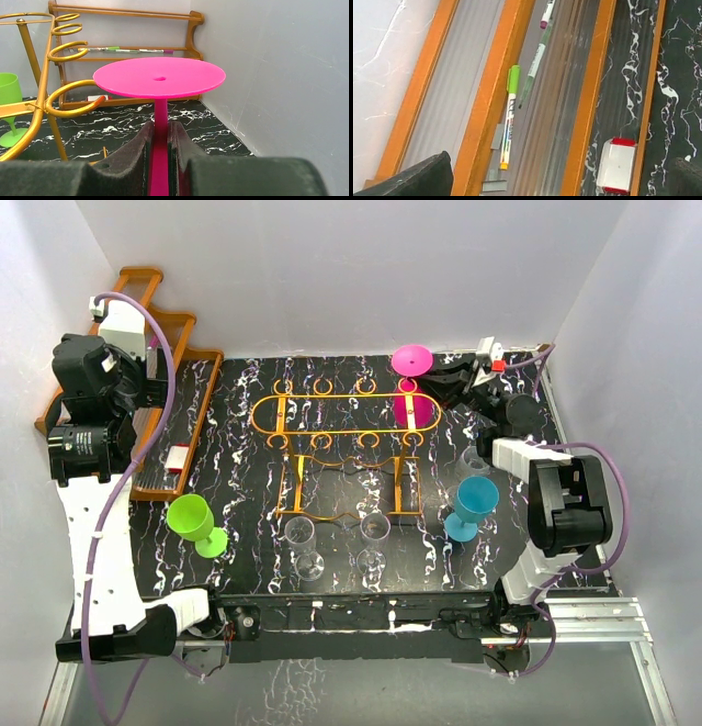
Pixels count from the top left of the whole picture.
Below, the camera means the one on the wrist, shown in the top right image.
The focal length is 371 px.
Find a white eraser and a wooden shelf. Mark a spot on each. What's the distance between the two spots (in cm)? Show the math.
White eraser: pixel (616, 166), depth ~ 53.8 cm
Wooden shelf: pixel (551, 70), depth ~ 48.9 cm
Gap across the image ~ 16.3 cm
Depth gap = 53.8 - 48.9 = 4.9 cm
Distance = sqrt(gap across the image**2 + depth gap**2) = sqrt(16.3**2 + 4.9**2) = 17.0 cm
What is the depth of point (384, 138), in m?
0.348
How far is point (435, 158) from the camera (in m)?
0.136
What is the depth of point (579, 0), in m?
0.516
